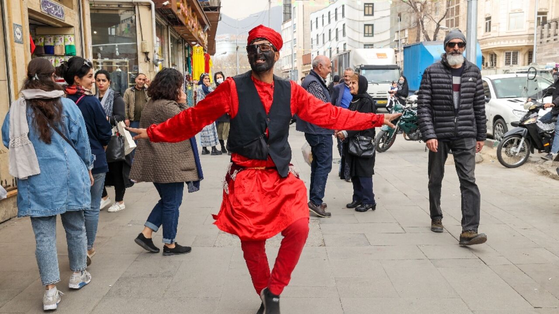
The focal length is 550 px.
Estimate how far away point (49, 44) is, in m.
9.242
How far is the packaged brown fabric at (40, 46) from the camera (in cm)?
931.2
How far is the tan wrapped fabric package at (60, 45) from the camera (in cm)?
925.0
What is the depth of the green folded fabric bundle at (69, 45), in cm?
931.2
